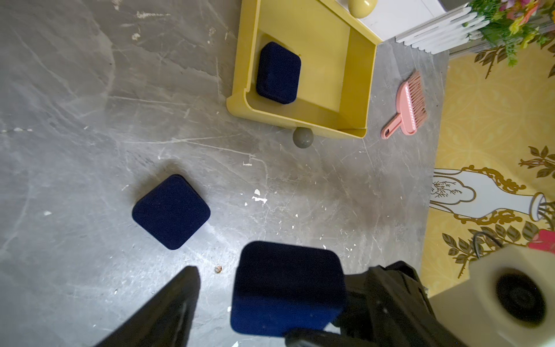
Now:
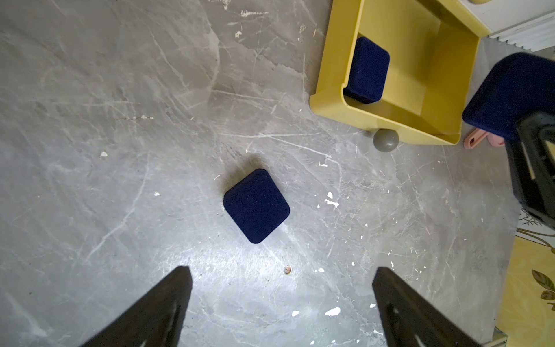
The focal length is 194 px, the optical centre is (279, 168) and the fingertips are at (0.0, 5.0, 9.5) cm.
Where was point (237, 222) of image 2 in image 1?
[150, 231]
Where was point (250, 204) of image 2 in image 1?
[162, 211]
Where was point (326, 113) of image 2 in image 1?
[244, 115]
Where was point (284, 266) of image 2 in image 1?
[213, 265]
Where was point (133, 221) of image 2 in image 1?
[18, 246]
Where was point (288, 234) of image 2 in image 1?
[215, 235]
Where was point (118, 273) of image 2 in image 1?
[2, 307]
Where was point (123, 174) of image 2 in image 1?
out of view
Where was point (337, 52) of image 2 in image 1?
[243, 57]
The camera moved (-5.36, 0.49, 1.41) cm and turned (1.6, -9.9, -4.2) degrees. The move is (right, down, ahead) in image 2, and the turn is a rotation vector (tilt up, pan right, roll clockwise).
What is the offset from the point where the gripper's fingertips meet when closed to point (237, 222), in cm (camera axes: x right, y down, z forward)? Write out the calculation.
Match in image 1: (150, 231)
Lens distortion: small
Corrected for the turn = (150, 231) rotated by (-1.6, 9.9, 4.2) degrees = (189, 223)
Parallax in x = 189 - 237 = -48 px
Pixels from centre = 189 - 279 = -90 px
Depth = (focal length * move right - pixels from centre * move ahead) / parallax = (194 * (-5.36) - (-90) * 1.41) / (-48) = (-1039.84 - (-126.9)) / (-48) = -912.94 / (-48) = 19.0 cm
Right of the camera ≈ -4.1 cm
Down from the camera ≈ 4.9 cm
From the fingertips = (right, down, depth) - fingertips = (-4.1, 4.9, 19.0) - (0.0, 5.0, 9.5) = (-4.1, -0.1, 9.5) cm
Would the fingertips close on that exact spot? no
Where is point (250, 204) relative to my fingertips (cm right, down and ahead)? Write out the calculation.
Match in image 1: (162, 211)
Lens distortion: small
Corrected for the turn = (162, 211) rotated by (-1.6, 9.9, 4.2) degrees = (201, 206)
Parallax in x = 201 - 250 = -49 px
Pixels from centre = 201 - 279 = -78 px
Depth = (focal length * move right - pixels from centre * move ahead) / parallax = (194 * (-5.36) - (-78) * 1.41) / (-49) = (-1039.84 - (-109.98)) / (-49) = -929.86 / (-49) = 19.0 cm
Right of the camera ≈ -2.8 cm
Down from the camera ≈ 3.3 cm
From the fingertips = (right, down, depth) - fingertips = (-2.8, 3.3, 19.0) - (0.0, 5.0, 9.5) = (-2.8, -1.7, 9.5) cm
Would the fingertips close on that exact spot? no
